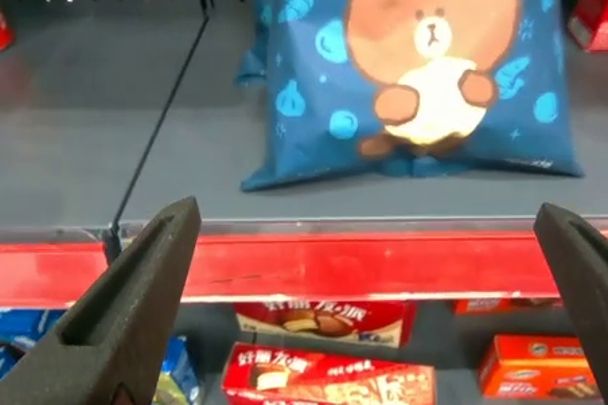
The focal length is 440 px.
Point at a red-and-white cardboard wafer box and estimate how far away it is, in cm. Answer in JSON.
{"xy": [324, 394], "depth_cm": 48.5}
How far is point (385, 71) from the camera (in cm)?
21.8
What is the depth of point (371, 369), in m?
0.497
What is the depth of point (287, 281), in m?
0.254
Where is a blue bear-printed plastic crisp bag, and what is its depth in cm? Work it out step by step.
Location: (417, 90)
Opposite edges: (267, 87), (564, 73)
Apparent size = √((564 - 267)² + (87 - 73)²) = 297 px
Real size ≈ 15.9 cm
Distance = focal length × real size / apparent size = 440 × 15.9 / 297 = 23.6 cm
